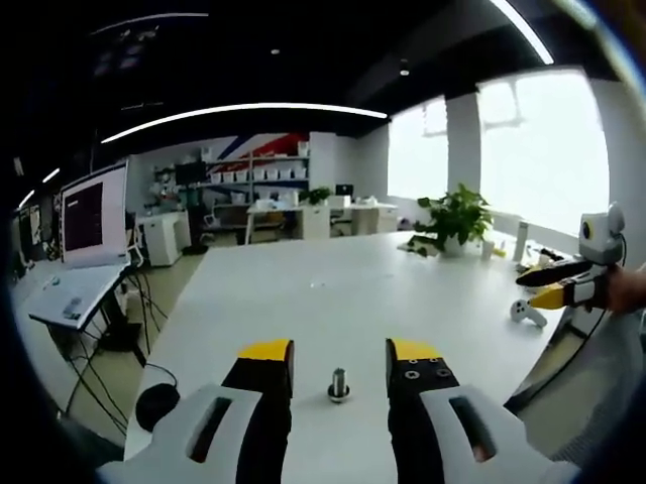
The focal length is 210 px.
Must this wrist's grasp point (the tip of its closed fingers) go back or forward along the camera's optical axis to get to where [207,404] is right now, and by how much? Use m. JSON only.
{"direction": "back", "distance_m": 0.079}

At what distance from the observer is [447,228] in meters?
0.904

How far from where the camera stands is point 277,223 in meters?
4.990

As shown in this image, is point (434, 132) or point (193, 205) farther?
point (193, 205)

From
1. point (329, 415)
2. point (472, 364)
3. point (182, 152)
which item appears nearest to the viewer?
point (329, 415)

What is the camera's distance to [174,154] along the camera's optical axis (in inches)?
165.32

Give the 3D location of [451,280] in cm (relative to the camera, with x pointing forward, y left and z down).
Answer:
(70.3, -42.6, 12.9)

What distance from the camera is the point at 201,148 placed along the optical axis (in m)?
4.542

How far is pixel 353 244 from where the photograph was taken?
1.175 m

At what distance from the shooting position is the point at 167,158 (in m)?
4.116

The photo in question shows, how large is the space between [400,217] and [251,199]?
3.772 meters

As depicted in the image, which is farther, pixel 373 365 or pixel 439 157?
pixel 439 157

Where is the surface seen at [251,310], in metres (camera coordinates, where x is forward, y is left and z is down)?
(0.527, 0.228, 0.173)

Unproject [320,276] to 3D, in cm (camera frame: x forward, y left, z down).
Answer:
(75.5, 5.6, 11.0)

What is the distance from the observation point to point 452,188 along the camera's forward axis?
8.995ft

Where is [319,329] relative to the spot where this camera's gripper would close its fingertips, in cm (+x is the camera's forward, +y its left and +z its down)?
(34.4, 3.6, 14.3)

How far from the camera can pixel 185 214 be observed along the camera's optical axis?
324.6 centimetres

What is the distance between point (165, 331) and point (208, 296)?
0.206 meters

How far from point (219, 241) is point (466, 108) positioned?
198.13 inches

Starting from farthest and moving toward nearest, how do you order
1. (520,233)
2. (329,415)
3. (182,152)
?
(182,152), (520,233), (329,415)

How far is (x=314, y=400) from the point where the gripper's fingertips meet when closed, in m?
0.250

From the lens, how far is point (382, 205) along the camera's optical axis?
367.4cm

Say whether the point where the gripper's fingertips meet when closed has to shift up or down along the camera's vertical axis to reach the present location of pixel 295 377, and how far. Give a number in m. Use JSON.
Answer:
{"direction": "down", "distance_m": 0.183}

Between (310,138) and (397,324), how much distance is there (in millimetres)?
6071

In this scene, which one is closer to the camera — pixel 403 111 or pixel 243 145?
pixel 403 111

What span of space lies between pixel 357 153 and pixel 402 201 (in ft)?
8.342

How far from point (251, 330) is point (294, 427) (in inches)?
10.58
